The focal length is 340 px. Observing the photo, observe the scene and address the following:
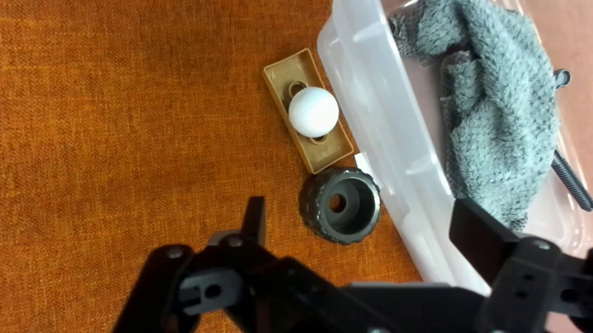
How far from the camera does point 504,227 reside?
0.422ft

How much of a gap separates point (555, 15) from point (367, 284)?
1.149ft

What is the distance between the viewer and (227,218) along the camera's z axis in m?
0.260

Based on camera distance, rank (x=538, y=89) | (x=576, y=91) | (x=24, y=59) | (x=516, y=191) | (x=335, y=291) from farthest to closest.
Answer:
(x=576, y=91), (x=516, y=191), (x=538, y=89), (x=24, y=59), (x=335, y=291)

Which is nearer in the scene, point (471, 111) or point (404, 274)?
point (471, 111)

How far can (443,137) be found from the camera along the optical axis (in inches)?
12.17

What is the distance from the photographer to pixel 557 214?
0.339m

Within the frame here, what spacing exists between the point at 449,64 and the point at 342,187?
140 millimetres

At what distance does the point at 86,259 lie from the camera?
0.758ft

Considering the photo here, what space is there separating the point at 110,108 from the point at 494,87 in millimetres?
282

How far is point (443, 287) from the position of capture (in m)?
0.098

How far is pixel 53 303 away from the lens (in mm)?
226

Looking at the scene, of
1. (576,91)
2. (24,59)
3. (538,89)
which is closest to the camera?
(24,59)

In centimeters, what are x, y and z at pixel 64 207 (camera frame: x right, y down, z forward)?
(-15.3, 2.6, 22.5)

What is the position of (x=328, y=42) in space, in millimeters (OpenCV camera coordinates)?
(24, -95, 256)

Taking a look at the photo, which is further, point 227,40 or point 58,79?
point 227,40

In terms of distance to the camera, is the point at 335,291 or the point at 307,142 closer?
the point at 335,291

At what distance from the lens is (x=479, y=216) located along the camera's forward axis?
138mm

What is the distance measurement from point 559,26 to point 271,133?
0.286 m

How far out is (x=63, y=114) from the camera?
0.222 metres

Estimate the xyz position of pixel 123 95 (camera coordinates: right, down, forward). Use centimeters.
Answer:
(-11.8, -4.9, 23.2)

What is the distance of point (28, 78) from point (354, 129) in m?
0.227

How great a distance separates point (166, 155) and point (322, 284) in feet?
0.617
